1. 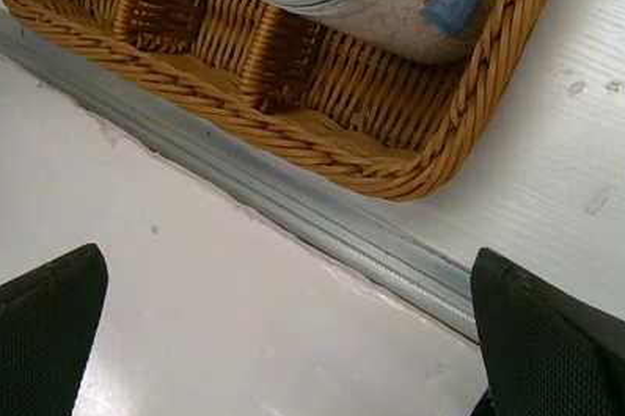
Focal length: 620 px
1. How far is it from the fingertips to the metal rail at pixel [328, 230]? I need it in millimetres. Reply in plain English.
I'd put it at 189 mm.
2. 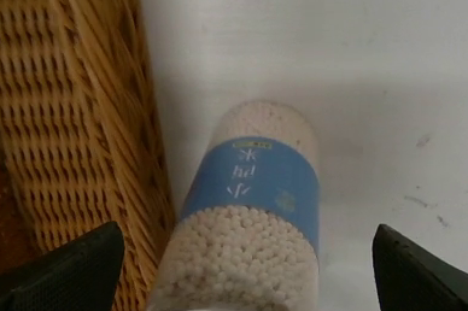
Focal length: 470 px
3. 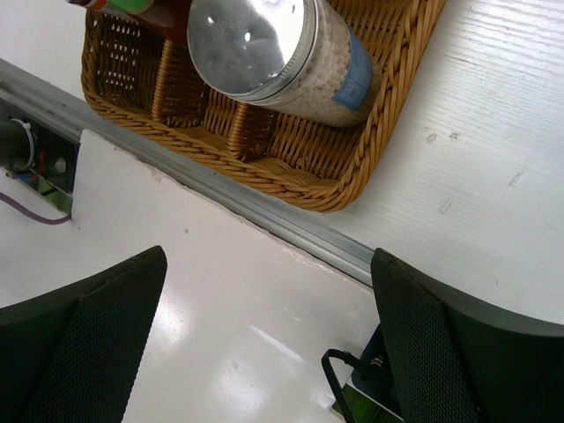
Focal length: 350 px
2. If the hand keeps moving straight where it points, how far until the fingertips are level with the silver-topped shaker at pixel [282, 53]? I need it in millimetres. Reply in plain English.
Something like 50 mm.
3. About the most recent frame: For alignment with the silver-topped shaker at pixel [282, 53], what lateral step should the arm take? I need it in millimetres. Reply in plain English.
About 6 mm right, I think.
